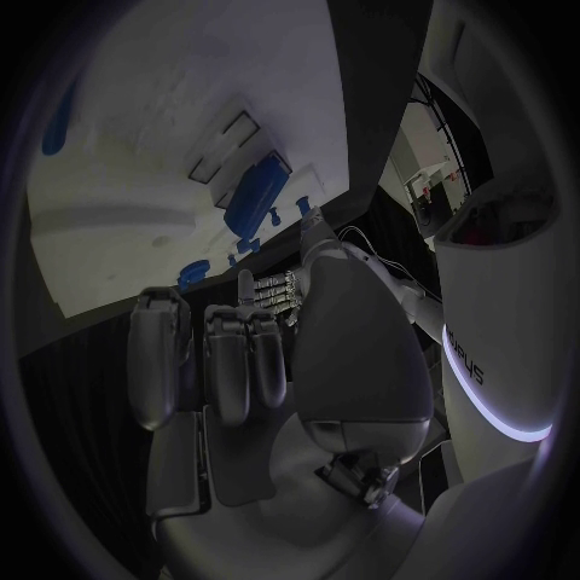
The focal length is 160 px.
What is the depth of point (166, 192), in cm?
10.0
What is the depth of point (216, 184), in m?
0.110
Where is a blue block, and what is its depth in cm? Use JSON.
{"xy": [255, 192], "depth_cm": 11.5}
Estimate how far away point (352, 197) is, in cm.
34.2
